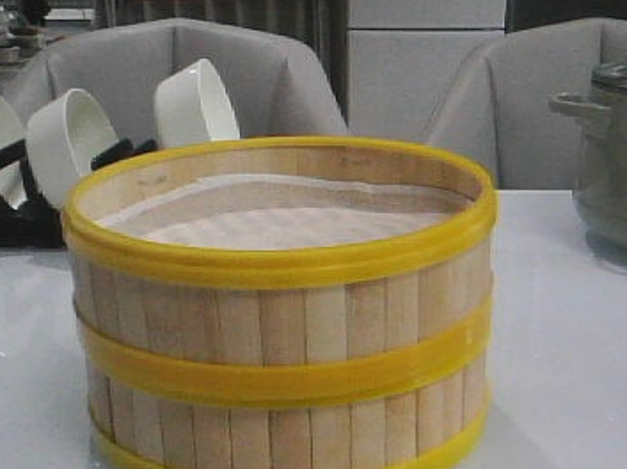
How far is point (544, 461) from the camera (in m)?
0.450
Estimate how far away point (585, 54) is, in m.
1.117
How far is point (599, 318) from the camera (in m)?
0.626
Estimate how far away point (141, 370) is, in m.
0.385
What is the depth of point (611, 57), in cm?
111.1
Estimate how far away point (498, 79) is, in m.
1.094
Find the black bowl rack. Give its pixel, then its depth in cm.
(29, 226), 76.7 cm
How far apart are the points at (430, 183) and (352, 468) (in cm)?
19.4
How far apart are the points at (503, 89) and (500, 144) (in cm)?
7.2
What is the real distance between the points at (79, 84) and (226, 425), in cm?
83.3
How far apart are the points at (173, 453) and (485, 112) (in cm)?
79.9
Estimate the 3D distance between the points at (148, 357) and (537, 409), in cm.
23.2
